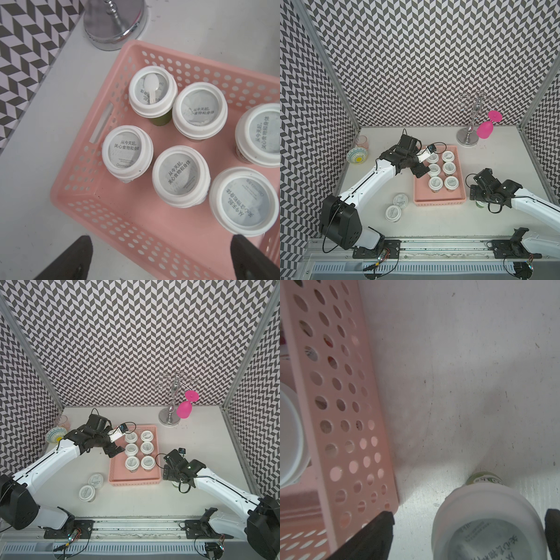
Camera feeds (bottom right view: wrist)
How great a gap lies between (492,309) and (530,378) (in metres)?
0.07

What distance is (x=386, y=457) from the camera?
0.17 metres

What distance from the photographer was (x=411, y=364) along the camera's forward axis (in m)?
0.17

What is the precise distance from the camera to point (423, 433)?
0.17 metres

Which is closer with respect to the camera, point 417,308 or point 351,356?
point 351,356

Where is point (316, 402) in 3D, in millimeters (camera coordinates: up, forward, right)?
(9, 110, -59)

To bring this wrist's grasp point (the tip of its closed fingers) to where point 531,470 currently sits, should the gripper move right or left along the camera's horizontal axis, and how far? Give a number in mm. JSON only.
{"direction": "right", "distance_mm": 81}

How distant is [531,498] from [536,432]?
6.2 centimetres

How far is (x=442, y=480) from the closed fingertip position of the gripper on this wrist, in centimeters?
7.3

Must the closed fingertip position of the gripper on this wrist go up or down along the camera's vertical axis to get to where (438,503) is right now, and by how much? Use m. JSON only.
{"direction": "down", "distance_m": 0.028}

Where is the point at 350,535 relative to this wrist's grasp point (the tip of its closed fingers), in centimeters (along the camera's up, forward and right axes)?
(-1.5, 2.4, -7.1)

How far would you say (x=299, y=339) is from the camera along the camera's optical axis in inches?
4.11

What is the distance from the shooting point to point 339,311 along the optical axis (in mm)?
142

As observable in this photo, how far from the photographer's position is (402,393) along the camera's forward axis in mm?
173

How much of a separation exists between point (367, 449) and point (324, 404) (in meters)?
0.04

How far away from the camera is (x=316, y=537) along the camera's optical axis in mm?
181

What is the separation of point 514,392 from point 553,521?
10.7 cm

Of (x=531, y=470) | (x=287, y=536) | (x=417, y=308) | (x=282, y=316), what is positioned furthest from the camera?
(x=287, y=536)

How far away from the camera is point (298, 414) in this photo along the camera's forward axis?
12.2cm

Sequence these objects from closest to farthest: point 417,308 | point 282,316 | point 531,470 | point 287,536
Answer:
point 282,316 → point 531,470 → point 417,308 → point 287,536

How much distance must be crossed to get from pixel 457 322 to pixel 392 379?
8.5 cm

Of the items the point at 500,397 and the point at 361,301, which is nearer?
the point at 500,397

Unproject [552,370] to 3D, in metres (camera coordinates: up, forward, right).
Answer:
(0.045, 0.126, 0.125)

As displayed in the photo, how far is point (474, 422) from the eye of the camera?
15.0cm

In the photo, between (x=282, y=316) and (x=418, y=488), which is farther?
(x=418, y=488)

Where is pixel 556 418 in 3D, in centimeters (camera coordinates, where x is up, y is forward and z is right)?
(0.1, 12.5, 13.0)
